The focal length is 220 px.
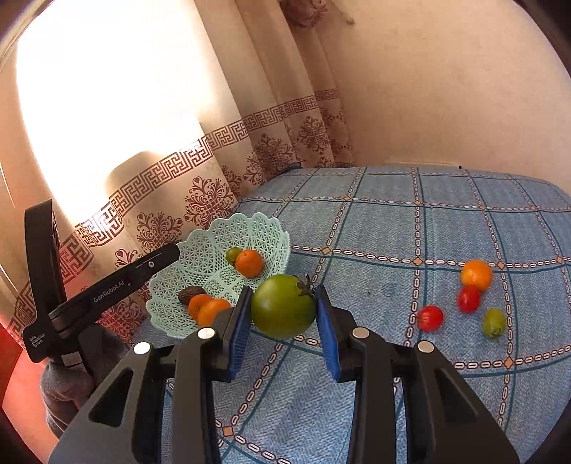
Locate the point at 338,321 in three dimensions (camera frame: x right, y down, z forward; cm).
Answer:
(2.2, 3.4, 8.2)

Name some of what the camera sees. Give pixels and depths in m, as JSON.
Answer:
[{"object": "glossy green tomato", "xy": [283, 306], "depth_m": 0.099}]

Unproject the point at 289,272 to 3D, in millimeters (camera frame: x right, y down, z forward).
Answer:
(9, 50, 296)

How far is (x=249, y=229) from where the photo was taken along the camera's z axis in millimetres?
343

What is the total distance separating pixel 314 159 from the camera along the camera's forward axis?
2.508ft

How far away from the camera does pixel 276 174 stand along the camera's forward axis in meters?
0.654

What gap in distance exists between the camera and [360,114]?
0.903 meters

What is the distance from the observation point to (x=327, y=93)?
0.856 m

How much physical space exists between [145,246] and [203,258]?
149 millimetres

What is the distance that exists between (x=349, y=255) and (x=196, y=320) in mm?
215

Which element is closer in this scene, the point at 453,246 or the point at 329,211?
the point at 453,246

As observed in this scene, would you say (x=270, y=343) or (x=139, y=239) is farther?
(x=139, y=239)

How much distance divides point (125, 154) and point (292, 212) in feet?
1.180

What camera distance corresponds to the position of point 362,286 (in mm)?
240

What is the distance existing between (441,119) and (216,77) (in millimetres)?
929

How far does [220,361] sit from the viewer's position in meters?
0.064

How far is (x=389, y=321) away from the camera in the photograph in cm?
19.7
